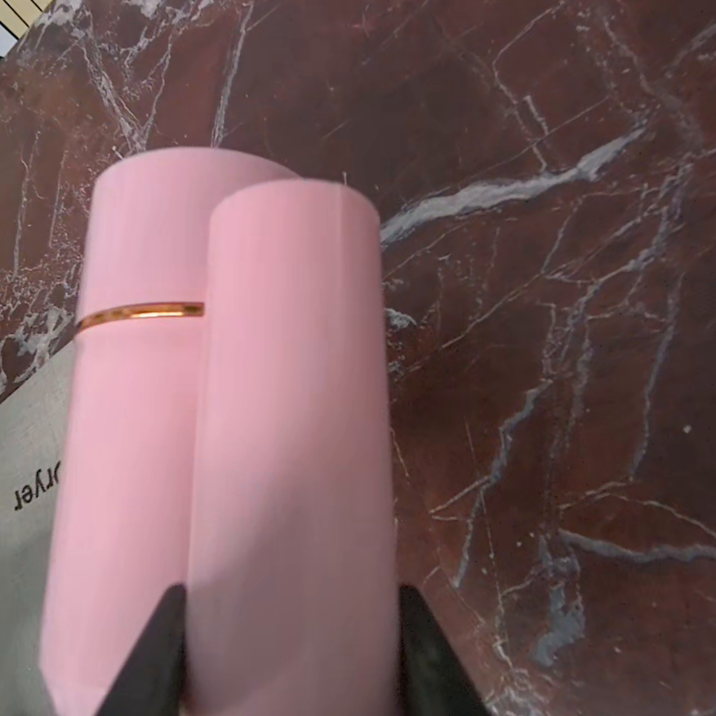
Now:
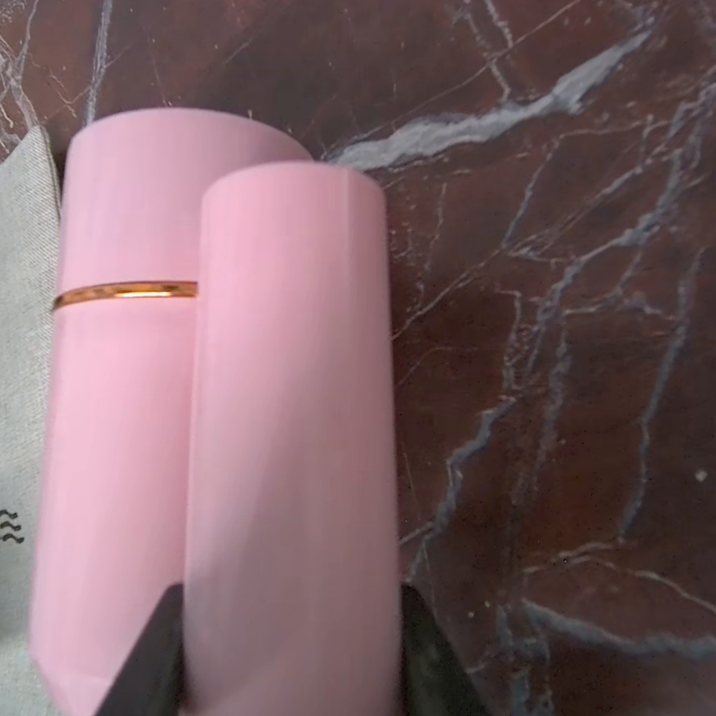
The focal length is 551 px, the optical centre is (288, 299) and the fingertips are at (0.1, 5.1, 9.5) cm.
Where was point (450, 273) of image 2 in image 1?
[502, 291]
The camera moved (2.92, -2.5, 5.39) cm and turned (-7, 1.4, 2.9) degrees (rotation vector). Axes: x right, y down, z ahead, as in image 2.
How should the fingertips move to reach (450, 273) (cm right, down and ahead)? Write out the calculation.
In image 1: (502, 291)
Lens distortion: small
Corrected for the turn = (502, 291) rotated by (7, -1.4, -2.9) degrees = (486, 213)
Shift in y = 213 - 273 = -60 px
Pixels from centre = 213 - 299 = -86 px
Depth = (focal length * move down - pixels from centre * move ahead) / shift = (551 * (-2.5) - (-86) * 5.39) / (-60) = (-1377.5 - (-463.54)) / (-60) = -913.96 / (-60) = 15.2 cm
Right of the camera = (x - centre x) * depth / focal length = (450 - 288) * 15.2 / 551 = 4.5 cm
Down from the camera = (y - centre y) * depth / focal length = (273 - 299) * 15.2 / 551 = -0.7 cm
From the fingertips = (right, down, depth) - fingertips = (4.5, -0.7, 15.2) - (0.1, 5.1, 9.5) = (4.4, -5.8, 5.7) cm
Between the fingers? no
